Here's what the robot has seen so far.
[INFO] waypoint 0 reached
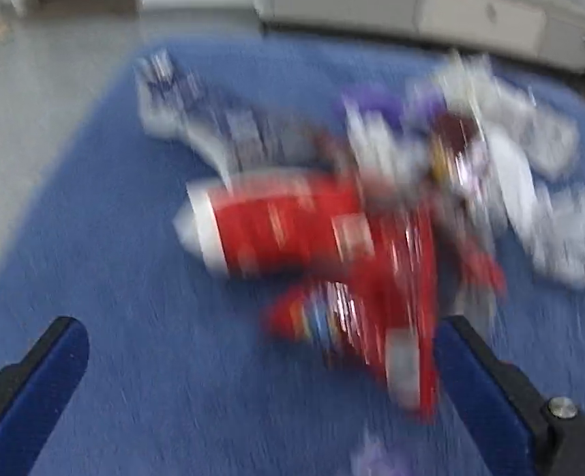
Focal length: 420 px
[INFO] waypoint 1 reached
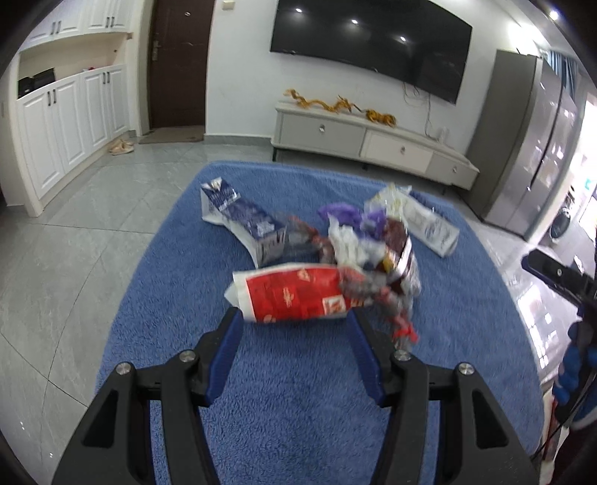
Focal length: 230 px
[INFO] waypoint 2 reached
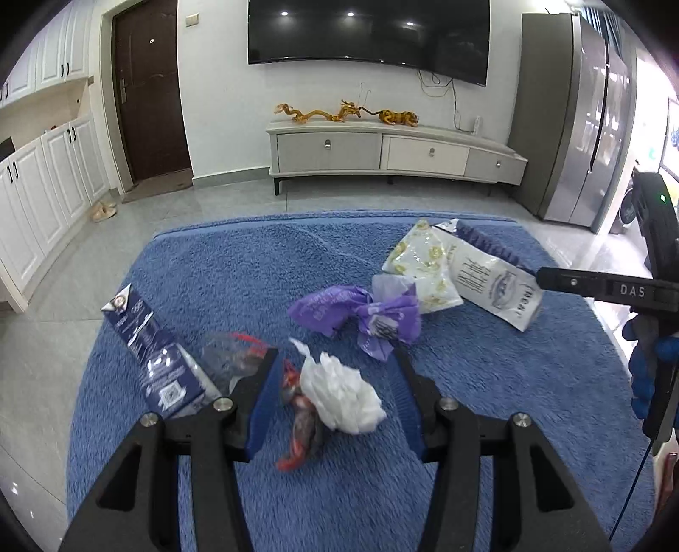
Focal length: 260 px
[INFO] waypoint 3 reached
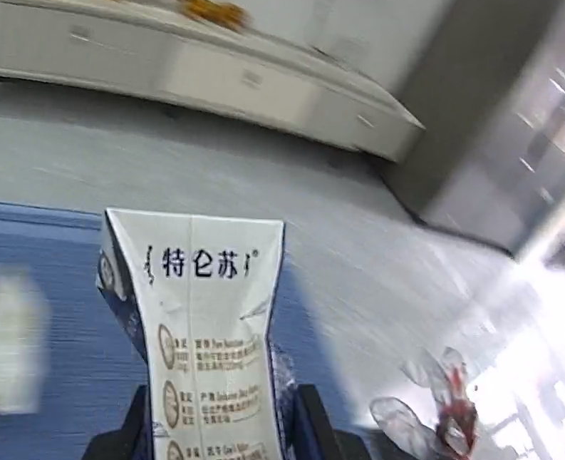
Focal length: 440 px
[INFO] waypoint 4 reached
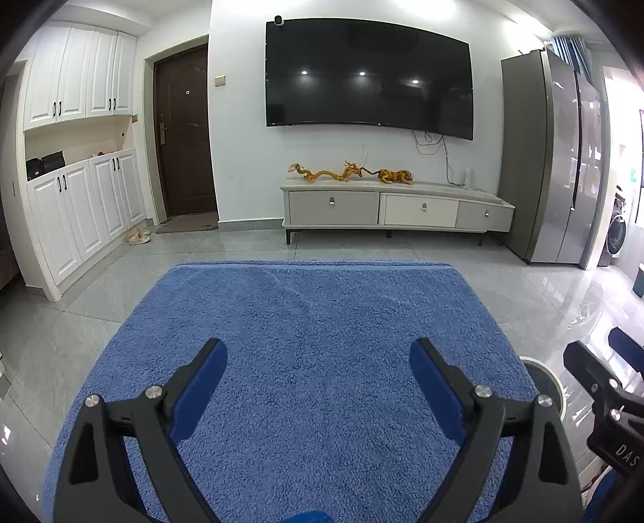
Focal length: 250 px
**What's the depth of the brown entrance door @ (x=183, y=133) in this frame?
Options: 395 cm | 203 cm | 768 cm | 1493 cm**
203 cm

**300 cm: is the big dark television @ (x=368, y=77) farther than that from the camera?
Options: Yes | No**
No

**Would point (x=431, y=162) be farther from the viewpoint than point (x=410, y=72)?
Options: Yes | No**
Yes

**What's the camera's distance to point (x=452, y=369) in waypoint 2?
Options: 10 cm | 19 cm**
19 cm

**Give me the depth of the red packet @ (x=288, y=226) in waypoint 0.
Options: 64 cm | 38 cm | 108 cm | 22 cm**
22 cm

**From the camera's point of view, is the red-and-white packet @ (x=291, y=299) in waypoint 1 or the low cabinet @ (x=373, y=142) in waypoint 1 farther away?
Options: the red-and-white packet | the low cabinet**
the low cabinet

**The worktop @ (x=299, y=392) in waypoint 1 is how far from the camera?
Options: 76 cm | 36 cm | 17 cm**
17 cm

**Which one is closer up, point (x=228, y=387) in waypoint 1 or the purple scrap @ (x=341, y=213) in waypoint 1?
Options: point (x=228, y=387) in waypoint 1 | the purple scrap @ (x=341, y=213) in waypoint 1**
point (x=228, y=387) in waypoint 1

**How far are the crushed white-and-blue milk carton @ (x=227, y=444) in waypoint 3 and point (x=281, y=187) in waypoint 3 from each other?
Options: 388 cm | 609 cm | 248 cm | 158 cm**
158 cm

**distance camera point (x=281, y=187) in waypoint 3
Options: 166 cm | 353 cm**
166 cm

